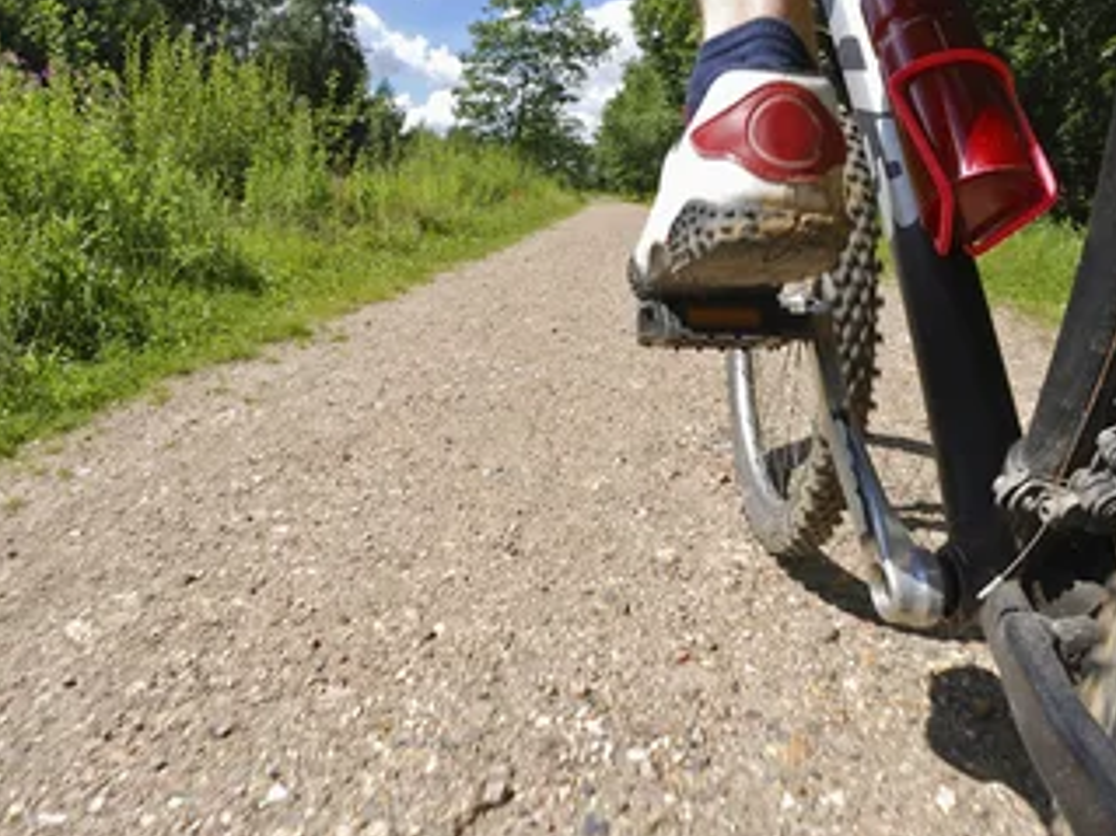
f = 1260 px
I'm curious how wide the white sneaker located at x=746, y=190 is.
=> About 9.7 cm
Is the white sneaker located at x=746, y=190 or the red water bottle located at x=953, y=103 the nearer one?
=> The white sneaker
